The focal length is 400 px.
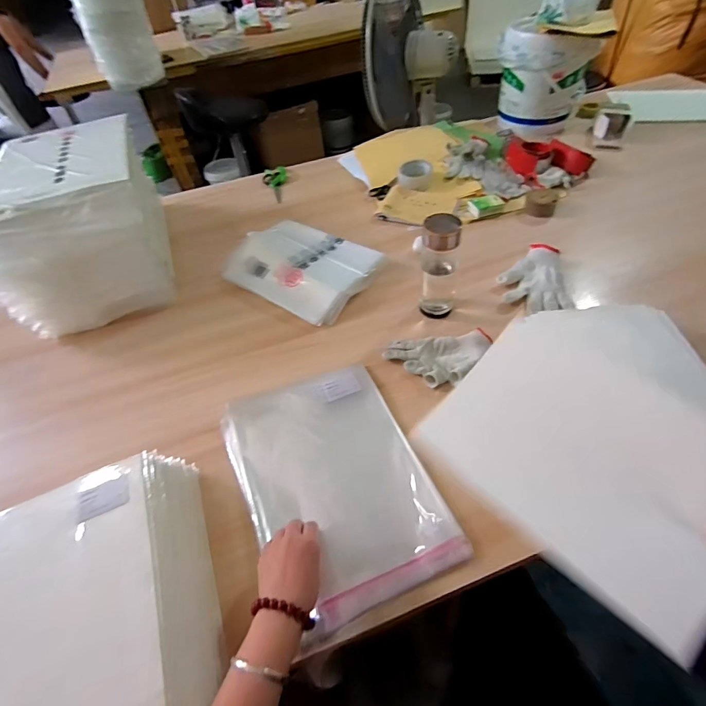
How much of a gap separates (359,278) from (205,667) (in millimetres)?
653

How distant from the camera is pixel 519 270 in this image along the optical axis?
81.7 centimetres

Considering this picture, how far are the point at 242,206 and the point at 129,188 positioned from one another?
410 mm

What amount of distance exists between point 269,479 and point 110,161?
691mm

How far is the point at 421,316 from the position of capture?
2.556ft

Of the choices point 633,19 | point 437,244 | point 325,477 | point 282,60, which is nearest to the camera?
point 325,477

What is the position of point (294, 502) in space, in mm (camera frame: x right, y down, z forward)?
(-82, 209, 559)

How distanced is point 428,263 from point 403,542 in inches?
18.39

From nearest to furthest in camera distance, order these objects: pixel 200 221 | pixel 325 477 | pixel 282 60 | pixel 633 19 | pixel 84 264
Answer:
pixel 325 477
pixel 84 264
pixel 200 221
pixel 633 19
pixel 282 60

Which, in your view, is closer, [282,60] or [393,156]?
[393,156]

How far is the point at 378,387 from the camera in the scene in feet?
2.220

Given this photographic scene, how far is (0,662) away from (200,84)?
2.597m

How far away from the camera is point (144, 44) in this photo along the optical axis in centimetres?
189.0

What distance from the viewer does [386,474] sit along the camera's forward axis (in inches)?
22.32

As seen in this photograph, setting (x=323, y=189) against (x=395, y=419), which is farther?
(x=323, y=189)

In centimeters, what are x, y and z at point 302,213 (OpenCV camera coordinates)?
(-13.6, -37.8, 108.2)

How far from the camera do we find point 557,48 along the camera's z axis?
1.040 m

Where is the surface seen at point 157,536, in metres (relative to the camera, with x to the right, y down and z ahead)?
(-0.228, 0.214, 0.468)

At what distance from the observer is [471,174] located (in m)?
1.067

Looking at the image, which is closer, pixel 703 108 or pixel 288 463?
pixel 288 463

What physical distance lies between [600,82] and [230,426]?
2328mm

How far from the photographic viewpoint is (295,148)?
260.7cm

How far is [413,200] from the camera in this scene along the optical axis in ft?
3.330
